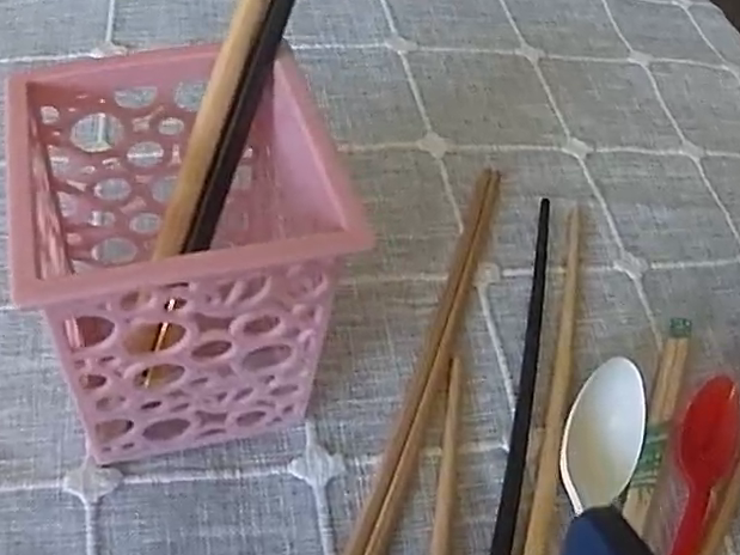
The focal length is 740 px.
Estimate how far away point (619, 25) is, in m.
0.38
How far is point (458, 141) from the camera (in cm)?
31.4
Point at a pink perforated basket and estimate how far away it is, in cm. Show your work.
Location: (188, 328)
Edges: (11, 281), (361, 209)
Size in pixels = √((361 - 11)² + (281 - 209)²) = 357 px
Real size ≈ 7.6 cm
Distance = focal length · real size / size in pixels = 740 · 7.6 / 357 = 15.8 cm
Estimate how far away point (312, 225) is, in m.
0.17
